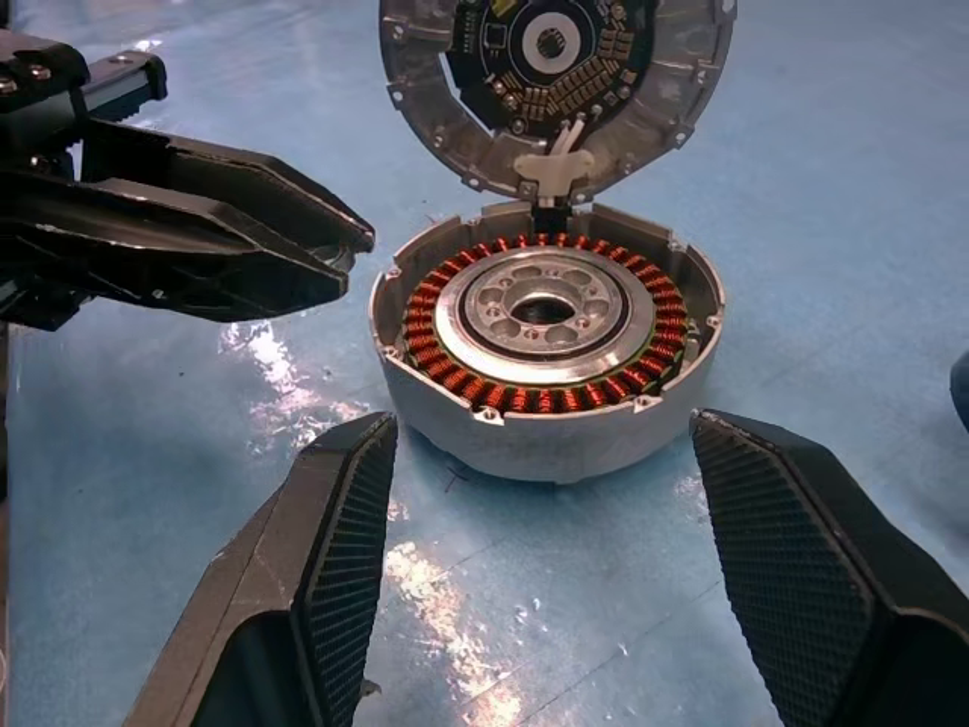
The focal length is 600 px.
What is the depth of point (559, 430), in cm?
13.6
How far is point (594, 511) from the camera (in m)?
0.157
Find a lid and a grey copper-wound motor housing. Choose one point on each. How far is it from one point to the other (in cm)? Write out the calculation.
Lid: at (542, 99), depth ≈ 17.8 cm
Grey copper-wound motor housing: at (547, 326), depth ≈ 16.2 cm
Gap across the image ≈ 6.9 cm
Depth gap = 17.8 - 16.2 = 1.6 cm
Straight-line distance = √(gap across the image² + depth gap²) = √(6.9² + 1.6²) = 7.1 cm
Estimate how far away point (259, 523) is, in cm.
7.2
